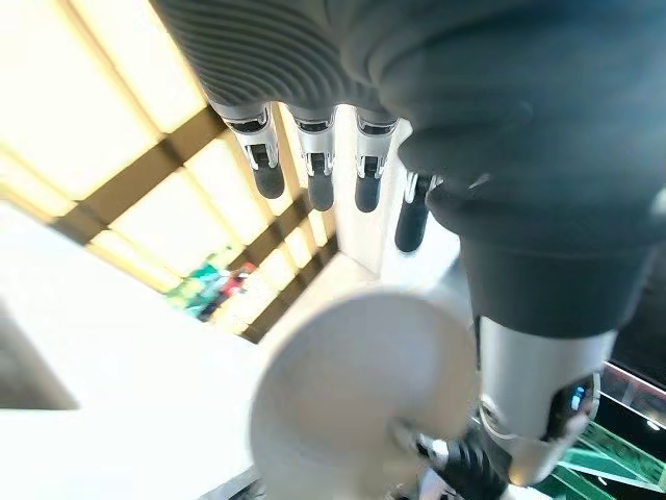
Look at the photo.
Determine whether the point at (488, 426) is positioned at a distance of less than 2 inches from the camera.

No.

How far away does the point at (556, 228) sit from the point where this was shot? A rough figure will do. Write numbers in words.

Two inches.

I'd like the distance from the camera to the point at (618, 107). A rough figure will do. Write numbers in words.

Two inches.

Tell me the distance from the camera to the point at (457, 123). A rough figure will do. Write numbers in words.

Two inches.

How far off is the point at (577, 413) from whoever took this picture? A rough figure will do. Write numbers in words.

Four inches.

